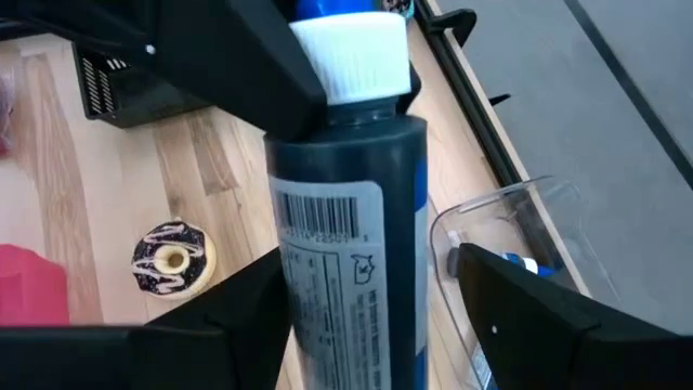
- end effector tip to the dark blue bottle at <345, 248> distance (m): 0.043
